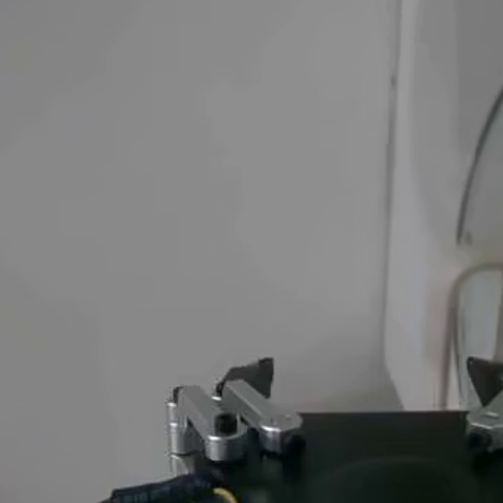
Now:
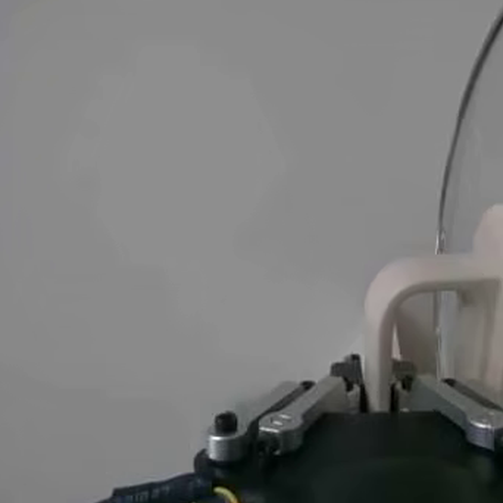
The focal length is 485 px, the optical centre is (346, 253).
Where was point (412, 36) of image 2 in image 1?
[187, 134]
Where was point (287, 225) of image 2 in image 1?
[96, 345]
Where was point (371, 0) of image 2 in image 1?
[139, 105]
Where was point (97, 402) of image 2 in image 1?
out of view
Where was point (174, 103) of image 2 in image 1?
out of view
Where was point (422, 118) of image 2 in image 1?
[217, 213]
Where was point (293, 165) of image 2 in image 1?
[90, 275]
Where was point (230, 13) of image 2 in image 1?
[1, 126]
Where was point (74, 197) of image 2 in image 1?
out of view
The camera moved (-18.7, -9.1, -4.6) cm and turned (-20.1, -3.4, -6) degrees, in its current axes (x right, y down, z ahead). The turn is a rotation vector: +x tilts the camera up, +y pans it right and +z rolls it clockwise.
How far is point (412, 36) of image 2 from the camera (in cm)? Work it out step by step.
Same point in image 1: (187, 134)
Lens distortion: small
Corrected for the turn = (187, 134) rotated by (20.1, 3.4, 6) degrees = (219, -86)
Disparity in x = 219 - 412 = -193 px
Pixels from centre = 219 - 346 = -127 px
Depth = (focal length * move right - pixels from centre * move ahead) / disparity = (485 * (-18.7) - (-127) * (-4.6)) / (-193) = (-9069.5 - 584.2) / (-193) = -9653.7 / (-193) = 50.0 cm
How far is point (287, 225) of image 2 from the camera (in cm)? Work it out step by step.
Same point in image 1: (96, 345)
Lens distortion: small
Corrected for the turn = (96, 345) rotated by (20.1, 3.4, 6) degrees = (131, 148)
Disparity in x = 131 - 287 = -156 px
Pixels from centre = 131 - 346 = -215 px
Depth = (focal length * move right - pixels from centre * move ahead) / disparity = (485 * (-18.7) - (-215) * (-4.6)) / (-156) = (-9069.5 - 989) / (-156) = -10058.5 / (-156) = 64.5 cm
